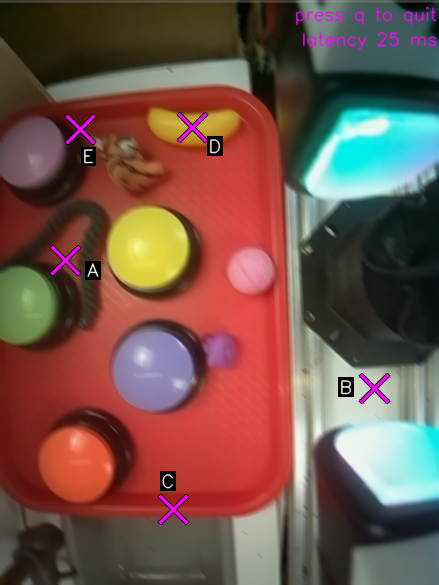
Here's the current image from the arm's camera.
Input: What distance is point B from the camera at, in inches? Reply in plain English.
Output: Somewhere near 11.3 inches.
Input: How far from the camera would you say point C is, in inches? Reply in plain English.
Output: Point C sits about 11.2 inches away.
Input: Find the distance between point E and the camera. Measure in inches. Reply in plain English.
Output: It's roughly 11.9 inches from the lens.
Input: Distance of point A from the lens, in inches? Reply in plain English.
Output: 11.8 inches or so.
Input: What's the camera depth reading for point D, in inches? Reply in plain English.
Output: Estimated at 11.0 inches.
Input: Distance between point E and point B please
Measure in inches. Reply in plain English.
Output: Somewhere around 15.7 inches.
